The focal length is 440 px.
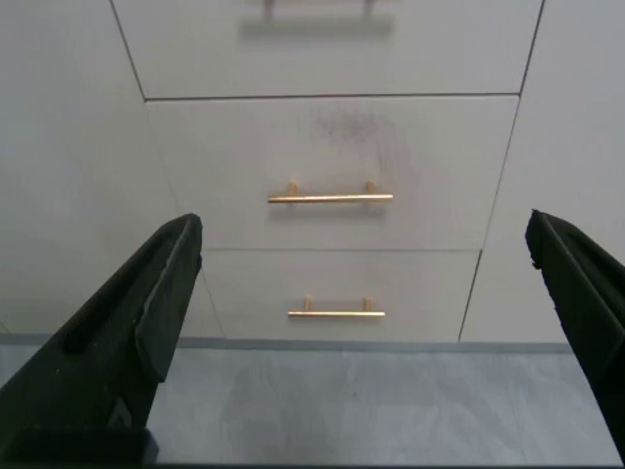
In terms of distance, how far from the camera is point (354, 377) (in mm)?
774

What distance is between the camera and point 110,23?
0.420 meters

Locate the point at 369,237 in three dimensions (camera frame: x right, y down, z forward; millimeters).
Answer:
(75, 3, 564)

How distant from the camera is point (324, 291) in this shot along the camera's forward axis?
646 mm

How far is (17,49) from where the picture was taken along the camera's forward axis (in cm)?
44.7

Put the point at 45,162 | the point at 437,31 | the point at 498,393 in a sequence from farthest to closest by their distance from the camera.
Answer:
the point at 498,393 > the point at 45,162 > the point at 437,31

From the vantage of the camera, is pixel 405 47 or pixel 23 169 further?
pixel 23 169

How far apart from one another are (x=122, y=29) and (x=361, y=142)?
0.855 ft

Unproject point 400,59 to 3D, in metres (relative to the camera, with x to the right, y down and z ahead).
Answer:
(0.085, -0.169, 0.411)

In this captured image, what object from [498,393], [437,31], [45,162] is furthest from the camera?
[498,393]

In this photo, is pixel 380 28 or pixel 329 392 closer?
pixel 380 28

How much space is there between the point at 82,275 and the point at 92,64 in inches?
14.13

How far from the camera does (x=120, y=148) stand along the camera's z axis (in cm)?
51.6

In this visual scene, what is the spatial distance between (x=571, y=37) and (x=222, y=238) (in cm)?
45.7

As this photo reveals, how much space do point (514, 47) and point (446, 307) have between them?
0.381 meters

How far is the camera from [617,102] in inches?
16.41

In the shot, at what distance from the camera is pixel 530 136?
44.9 cm

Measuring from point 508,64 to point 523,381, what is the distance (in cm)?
57.3

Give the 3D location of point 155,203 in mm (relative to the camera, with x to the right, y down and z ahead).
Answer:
(-201, -39, 569)

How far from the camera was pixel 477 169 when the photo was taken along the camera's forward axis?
1.582 feet

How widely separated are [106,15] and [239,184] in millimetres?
214

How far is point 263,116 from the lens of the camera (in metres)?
0.466

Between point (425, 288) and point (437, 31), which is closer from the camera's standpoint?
point (437, 31)
